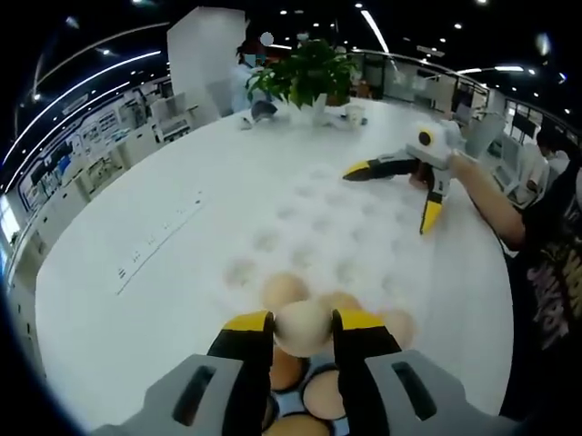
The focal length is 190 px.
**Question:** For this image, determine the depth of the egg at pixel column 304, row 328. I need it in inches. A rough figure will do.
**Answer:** 4 inches.

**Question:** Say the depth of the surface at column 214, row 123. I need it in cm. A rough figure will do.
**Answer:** It's 85 centimetres away.

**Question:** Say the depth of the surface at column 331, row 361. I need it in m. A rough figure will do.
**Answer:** It's about 0.12 metres away.

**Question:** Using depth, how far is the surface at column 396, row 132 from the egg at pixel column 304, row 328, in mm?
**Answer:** Somewhere around 770 millimetres.

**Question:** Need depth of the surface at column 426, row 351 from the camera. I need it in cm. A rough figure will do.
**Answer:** About 13 centimetres.

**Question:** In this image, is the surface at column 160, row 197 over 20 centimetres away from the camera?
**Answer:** Yes

